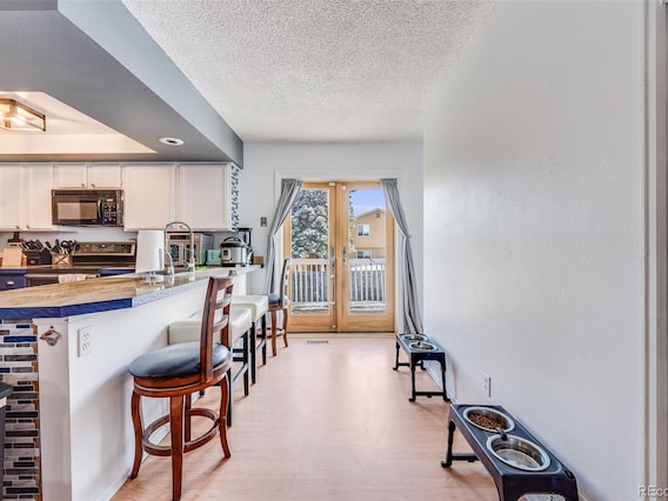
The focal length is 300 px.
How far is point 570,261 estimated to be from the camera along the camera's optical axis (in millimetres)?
1152

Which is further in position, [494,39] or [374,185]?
[374,185]

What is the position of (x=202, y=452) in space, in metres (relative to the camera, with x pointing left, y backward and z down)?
(0.80, -1.82, 1.23)

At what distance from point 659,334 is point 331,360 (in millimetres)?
2748

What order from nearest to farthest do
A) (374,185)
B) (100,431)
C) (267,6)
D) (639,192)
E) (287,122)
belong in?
(639,192) < (100,431) < (267,6) < (287,122) < (374,185)

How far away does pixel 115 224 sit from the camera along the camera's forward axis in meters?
3.71

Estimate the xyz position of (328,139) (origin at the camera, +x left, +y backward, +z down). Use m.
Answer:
(0.07, -3.98, -1.49)

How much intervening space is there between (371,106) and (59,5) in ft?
7.79

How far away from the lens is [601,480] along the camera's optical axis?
103 centimetres

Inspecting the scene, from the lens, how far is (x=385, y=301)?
427 centimetres

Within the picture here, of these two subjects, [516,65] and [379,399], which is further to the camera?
[379,399]

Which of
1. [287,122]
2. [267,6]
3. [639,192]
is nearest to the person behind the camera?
[639,192]

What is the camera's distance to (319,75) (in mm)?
2486

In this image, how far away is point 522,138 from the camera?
1458 mm

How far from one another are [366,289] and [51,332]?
343cm

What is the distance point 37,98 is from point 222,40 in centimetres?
201

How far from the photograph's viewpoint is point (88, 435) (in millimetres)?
1394

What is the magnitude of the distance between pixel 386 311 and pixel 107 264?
372cm

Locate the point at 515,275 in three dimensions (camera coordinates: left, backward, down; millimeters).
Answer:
(-936, -1515, 130)

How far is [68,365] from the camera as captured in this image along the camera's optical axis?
130 centimetres

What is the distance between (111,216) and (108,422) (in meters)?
2.99

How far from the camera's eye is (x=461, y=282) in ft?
7.17

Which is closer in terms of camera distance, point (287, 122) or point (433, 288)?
point (433, 288)
